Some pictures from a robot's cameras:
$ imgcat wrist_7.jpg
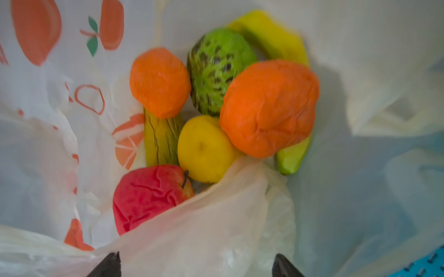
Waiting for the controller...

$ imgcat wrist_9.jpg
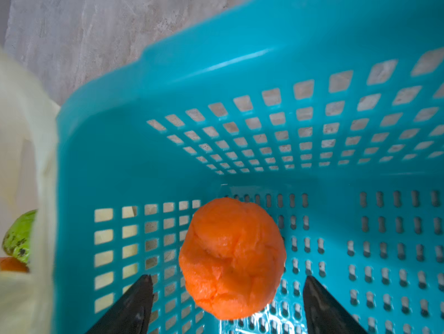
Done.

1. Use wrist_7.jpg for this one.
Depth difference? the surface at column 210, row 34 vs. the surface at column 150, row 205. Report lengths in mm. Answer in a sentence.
Behind the surface at column 150, row 205, at a greater camera distance, sits the surface at column 210, row 34, by 29 millimetres.
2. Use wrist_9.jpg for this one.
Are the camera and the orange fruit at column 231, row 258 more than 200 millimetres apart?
no
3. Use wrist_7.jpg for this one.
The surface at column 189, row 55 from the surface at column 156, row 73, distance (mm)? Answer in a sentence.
Measured in 3D, the distance from the surface at column 189, row 55 to the surface at column 156, row 73 is 40 millimetres.
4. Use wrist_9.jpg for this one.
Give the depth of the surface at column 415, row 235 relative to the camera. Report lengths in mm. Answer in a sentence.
The surface at column 415, row 235 appears at a camera distance of 106 millimetres.
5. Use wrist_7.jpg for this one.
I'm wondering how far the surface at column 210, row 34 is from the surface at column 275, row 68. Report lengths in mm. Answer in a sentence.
The distance separating the surface at column 275, row 68 and the surface at column 210, row 34 is roughly 69 millimetres.
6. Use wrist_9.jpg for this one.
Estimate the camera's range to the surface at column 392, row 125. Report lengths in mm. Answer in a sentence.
The depth of the surface at column 392, row 125 is 75 millimetres.
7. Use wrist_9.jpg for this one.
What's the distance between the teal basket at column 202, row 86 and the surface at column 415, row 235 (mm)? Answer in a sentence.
The direct distance between the teal basket at column 202, row 86 and the surface at column 415, row 235 works out to 146 millimetres.
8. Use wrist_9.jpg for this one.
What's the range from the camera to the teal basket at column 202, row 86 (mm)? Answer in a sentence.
Along the camera's viewing axis, the teal basket at column 202, row 86 is 64 millimetres out.
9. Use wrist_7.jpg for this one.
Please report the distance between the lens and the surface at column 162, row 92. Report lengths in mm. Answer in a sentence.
From the look of it, the surface at column 162, row 92 is 164 millimetres from the camera.
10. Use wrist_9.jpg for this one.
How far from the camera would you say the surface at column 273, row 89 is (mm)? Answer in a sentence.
The distance between the lens and the surface at column 273, row 89 is 66 millimetres.
